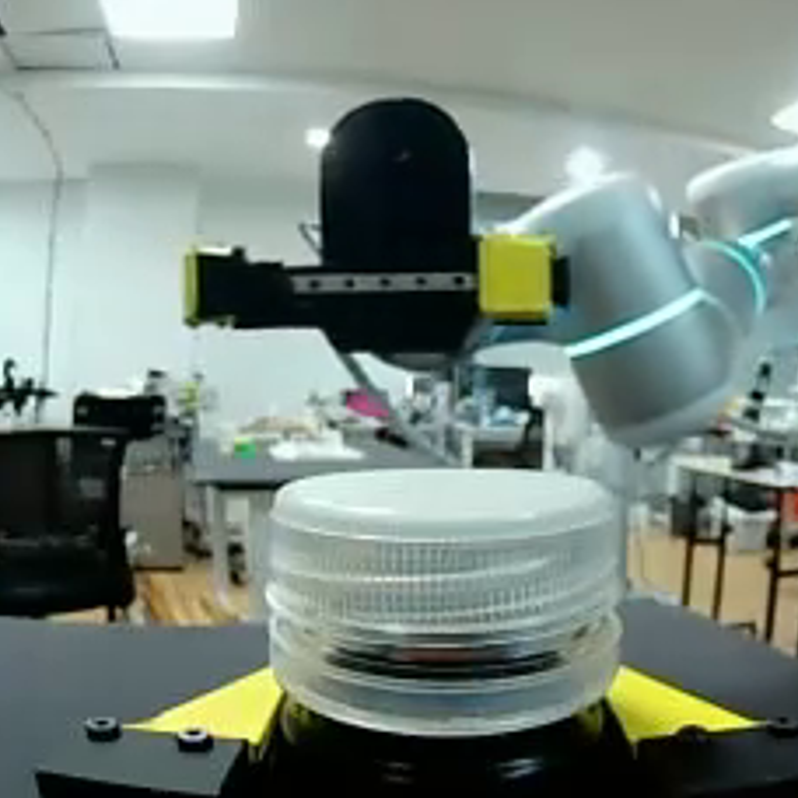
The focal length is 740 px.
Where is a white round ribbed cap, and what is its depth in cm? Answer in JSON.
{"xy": [446, 600], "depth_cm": 7.5}
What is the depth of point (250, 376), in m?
4.06
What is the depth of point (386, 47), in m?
2.89
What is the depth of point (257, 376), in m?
4.07
